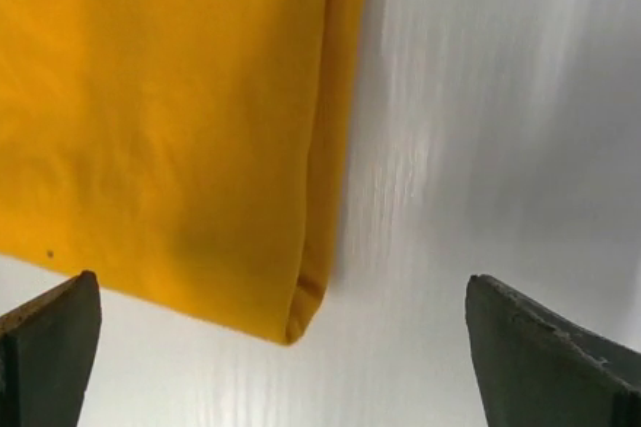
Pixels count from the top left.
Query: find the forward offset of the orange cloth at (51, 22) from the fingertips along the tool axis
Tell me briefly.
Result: Around 7.6 cm forward.
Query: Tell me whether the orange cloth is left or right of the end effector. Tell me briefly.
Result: Left for the orange cloth.
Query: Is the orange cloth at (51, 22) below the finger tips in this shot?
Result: No.
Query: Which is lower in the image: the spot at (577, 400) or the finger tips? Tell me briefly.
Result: The spot at (577, 400) is lower in the image.
